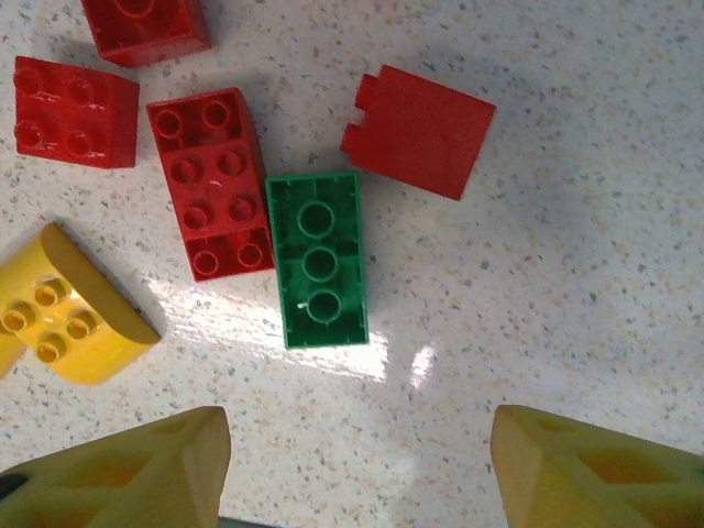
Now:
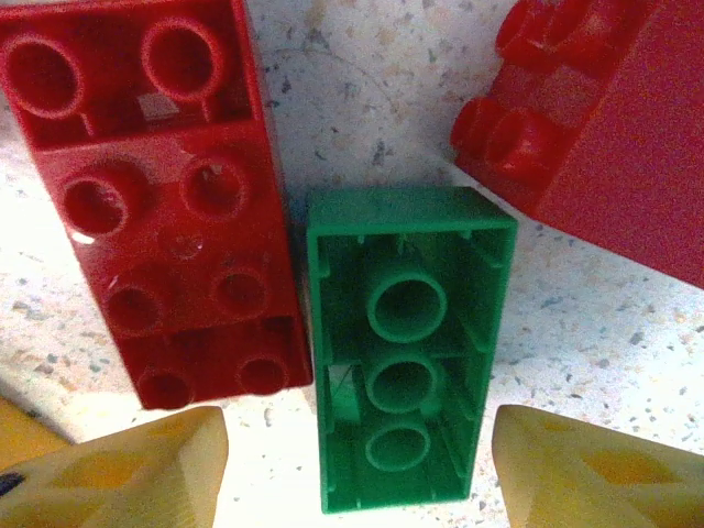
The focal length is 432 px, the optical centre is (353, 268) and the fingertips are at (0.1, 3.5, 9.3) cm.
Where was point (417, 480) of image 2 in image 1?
[338, 330]
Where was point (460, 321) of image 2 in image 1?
[350, 234]
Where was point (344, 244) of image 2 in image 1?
[285, 190]
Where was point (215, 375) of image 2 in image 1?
[229, 259]
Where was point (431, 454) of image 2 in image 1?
[343, 314]
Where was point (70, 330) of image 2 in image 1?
[161, 257]
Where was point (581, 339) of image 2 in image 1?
[448, 264]
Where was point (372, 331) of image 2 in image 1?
[301, 233]
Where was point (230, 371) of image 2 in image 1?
[235, 254]
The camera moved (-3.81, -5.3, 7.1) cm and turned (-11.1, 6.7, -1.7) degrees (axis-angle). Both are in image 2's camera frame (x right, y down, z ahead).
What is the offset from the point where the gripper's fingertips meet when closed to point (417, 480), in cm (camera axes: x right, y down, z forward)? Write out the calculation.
In image 1: (338, 330)
Lens distortion: small
Without the rotation = (338, 330) rotated by (11.1, -6.7, 1.7) degrees = (287, 245)
Parallax in y = 245 - 480 = -235 px
Pixels from centre = 245 - 268 = -23 px
Depth = (focal length * move down - pixels from centre * move ahead) / parallax = (432 * (-5.3) - (-23) * 7.1) / (-235) = (-2289.6 - (-163.3)) / (-235) = -2126.3 / (-235) = 9.0 cm
Right of the camera = (x - centre x) * depth / focal length = (417 - 353) * 9.0 / 432 = 1.3 cm
Down from the camera = (y - centre y) * depth / focal length = (480 - 268) * 9.0 / 432 = 4.4 cm
From the fingertips = (right, down, depth) - fingertips = (1.3, 4.4, 9.0) - (0.1, 3.5, 9.3) = (1.2, 0.9, -0.3) cm
Between the fingers? yes
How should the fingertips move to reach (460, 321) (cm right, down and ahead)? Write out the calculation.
In image 1: (350, 234)
Lens distortion: small
Without the rotation = (350, 234) rotated by (11.1, -6.7, 1.7) degrees = (300, 146)
Parallax in y = 146 - 321 = -175 px
Pixels from centre = 146 - 268 = -122 px
Depth = (focal length * move down - pixels from centre * move ahead) / parallax = (432 * (-5.3) - (-122) * 7.1) / (-175) = (-2289.6 - (-866.2)) / (-175) = -1423.4 / (-175) = 8.1 cm
Right of the camera = (x - centre x) * depth / focal length = (460 - 353) * 8.1 / 432 = 2.0 cm
Down from the camera = (y - centre y) * depth / focal length = (321 - 268) * 8.1 / 432 = 1.0 cm
From the fingertips = (right, down, depth) - fingertips = (2.0, 1.0, 8.1) - (0.1, 3.5, 9.3) = (1.9, -2.5, -1.2) cm
Between the fingers? no
